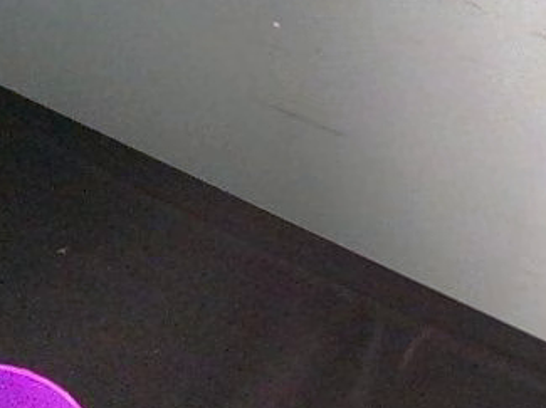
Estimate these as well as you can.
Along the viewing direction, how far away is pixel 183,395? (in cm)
about 30 centimeters
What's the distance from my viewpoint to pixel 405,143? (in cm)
about 69 centimeters
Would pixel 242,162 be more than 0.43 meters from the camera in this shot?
yes
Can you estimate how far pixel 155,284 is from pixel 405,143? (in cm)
about 40 centimeters
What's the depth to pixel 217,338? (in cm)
about 34 centimeters
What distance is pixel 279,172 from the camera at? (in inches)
about 31 inches
